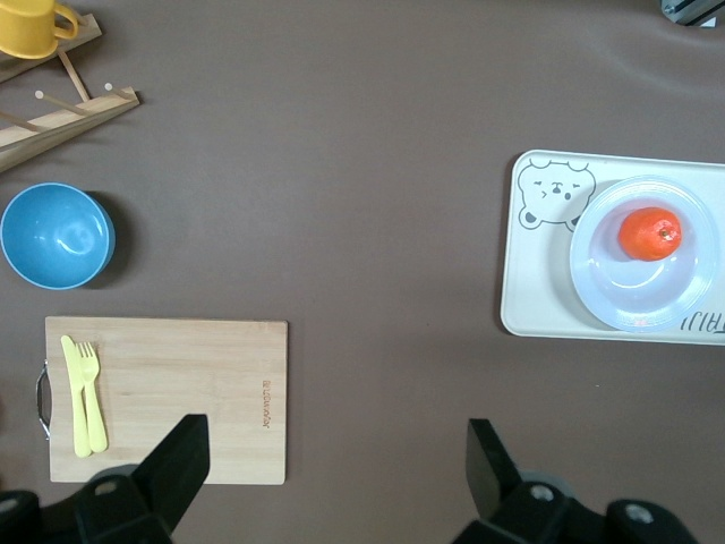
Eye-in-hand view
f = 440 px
Question: Does the spot at (139, 466) or the spot at (304, 118) sit farther from the camera?
Answer: The spot at (304, 118)

Question: From the camera, how far is the orange seen at (649, 235)?
Answer: 58.0 cm

Question: How far apart are the orange seen at (649, 235) and the plate seen at (617, 289) in real space, point to point?
Answer: 9.7 cm

Question: camera to the plate seen at (617, 289) distance pls
Answer: 64.3 cm

Question: what depth is the spot at (410, 93) at
Answer: 61.0 cm

Question: Say how far the spot at (522, 368) is from the spot at (211, 184).
Answer: 52.0 cm

